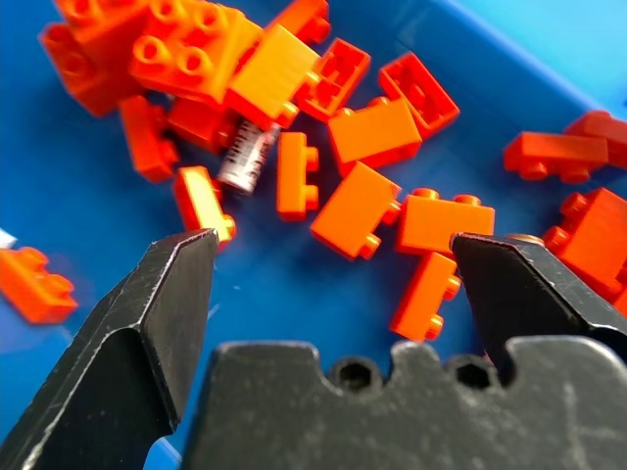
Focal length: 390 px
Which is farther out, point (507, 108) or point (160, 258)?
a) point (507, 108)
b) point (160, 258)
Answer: a
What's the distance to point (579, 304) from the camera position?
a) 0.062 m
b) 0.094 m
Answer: a
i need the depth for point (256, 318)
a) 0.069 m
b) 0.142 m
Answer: b
